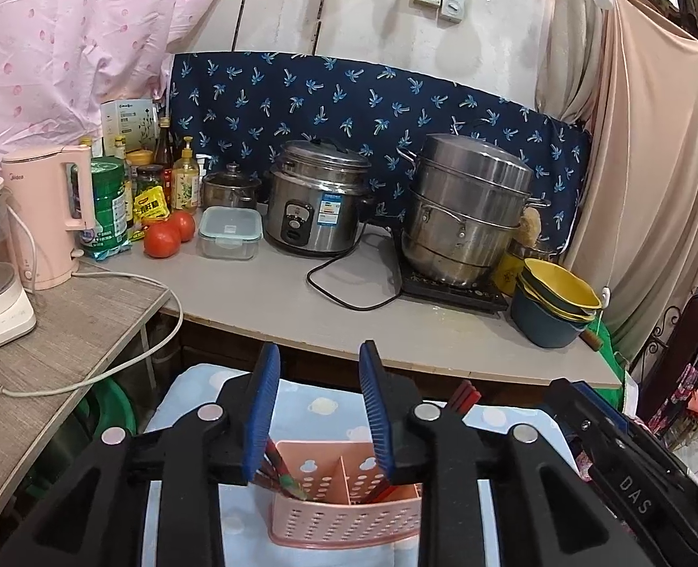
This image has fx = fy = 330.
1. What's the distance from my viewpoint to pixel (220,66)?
about 32.3 in
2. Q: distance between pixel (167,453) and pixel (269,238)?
about 32.9 in
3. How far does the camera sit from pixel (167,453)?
about 2.4 in
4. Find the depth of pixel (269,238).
about 33.9 in
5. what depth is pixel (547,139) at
about 34.1 in
